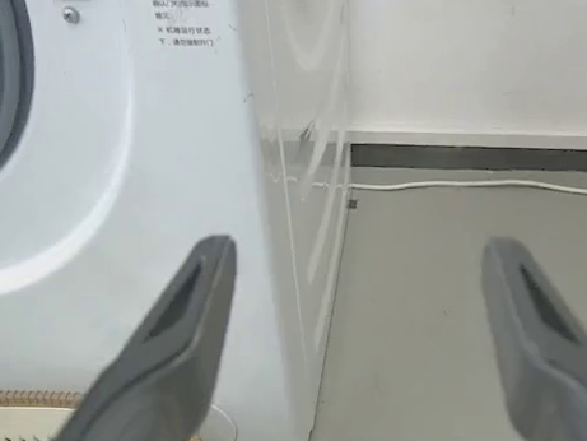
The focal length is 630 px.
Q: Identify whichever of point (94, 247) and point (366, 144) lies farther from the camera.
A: Point (366, 144)
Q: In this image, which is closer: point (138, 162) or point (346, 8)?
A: Point (138, 162)
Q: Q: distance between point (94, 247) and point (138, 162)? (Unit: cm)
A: 8.6 cm
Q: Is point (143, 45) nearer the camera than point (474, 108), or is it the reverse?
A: Point (143, 45)
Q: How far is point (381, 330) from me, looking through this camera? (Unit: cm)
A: 74.3 cm
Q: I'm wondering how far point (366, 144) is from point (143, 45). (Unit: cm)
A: 65.9 cm
